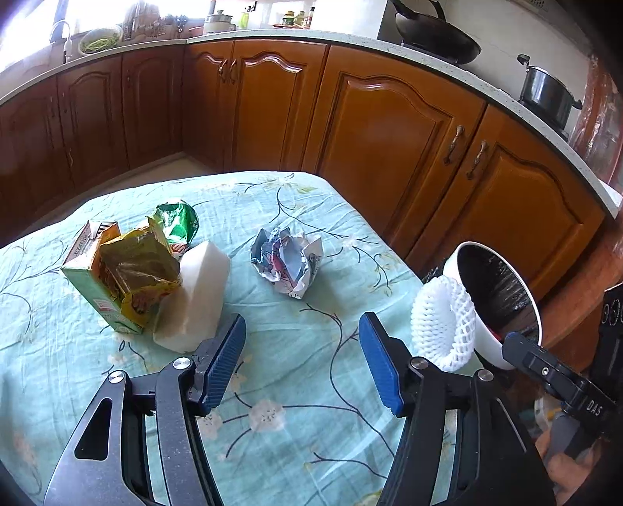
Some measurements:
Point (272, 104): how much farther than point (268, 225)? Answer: around 444 mm
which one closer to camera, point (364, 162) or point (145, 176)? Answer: point (364, 162)
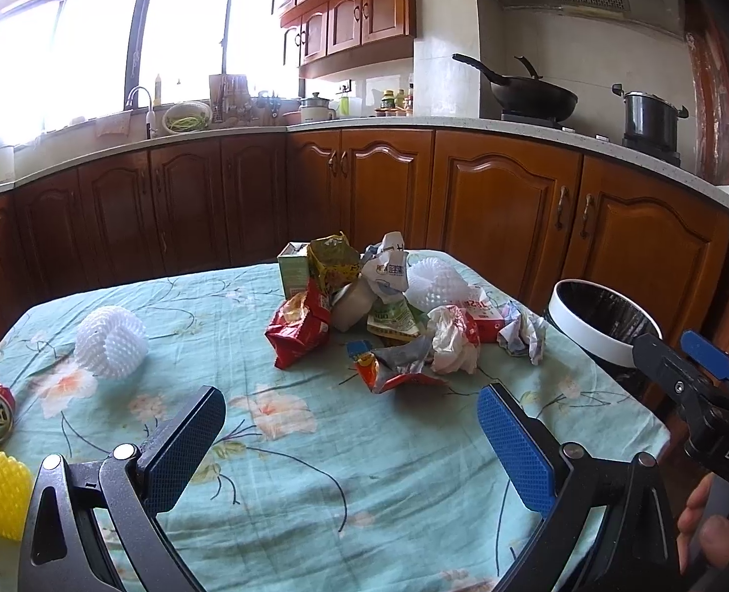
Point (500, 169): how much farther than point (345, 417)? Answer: around 487 mm
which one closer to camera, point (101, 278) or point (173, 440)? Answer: point (173, 440)
